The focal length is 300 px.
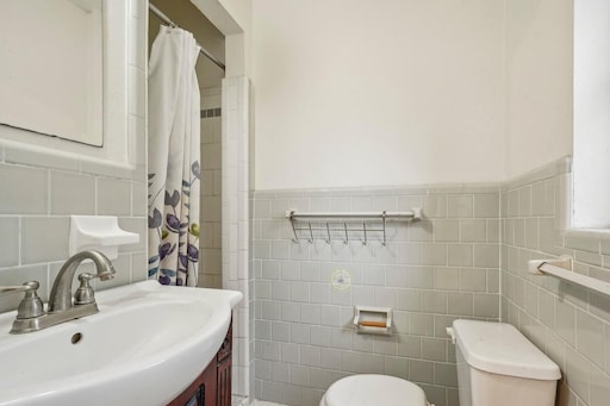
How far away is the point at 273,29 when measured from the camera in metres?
1.74

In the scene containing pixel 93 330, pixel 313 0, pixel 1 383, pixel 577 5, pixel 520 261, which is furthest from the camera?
pixel 313 0

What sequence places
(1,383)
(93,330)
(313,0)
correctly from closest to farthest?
(1,383)
(93,330)
(313,0)

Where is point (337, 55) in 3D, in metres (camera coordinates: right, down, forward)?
(0.18, -0.77, 1.61)

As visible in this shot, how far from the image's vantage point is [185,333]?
0.69m

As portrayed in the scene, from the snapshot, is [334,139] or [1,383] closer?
[1,383]

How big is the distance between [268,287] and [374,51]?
1.36 meters

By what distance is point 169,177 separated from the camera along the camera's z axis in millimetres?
1345

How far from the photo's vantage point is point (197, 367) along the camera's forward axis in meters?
0.54

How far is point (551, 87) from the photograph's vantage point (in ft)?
3.07

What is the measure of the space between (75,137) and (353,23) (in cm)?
136

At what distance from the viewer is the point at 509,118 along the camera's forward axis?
131 centimetres

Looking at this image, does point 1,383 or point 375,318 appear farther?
point 375,318

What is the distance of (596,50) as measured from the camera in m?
0.79

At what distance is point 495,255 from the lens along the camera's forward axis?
1.34 meters

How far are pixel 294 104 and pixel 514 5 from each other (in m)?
1.07

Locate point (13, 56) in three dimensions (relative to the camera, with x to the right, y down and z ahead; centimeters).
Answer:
(-68, -34, 77)

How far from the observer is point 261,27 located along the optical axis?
1.77 meters

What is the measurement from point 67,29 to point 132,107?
9.2 inches

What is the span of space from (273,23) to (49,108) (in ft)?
4.25

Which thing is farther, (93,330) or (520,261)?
(520,261)

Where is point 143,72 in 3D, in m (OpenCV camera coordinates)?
(-0.52, -0.42, 1.04)

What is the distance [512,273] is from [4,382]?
5.00 ft
